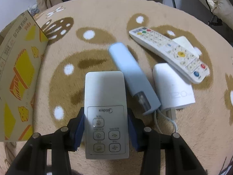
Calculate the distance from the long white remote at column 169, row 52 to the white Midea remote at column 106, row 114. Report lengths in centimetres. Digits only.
11.1
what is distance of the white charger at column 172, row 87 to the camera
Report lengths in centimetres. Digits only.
10.2
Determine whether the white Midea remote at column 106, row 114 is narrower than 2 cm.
no
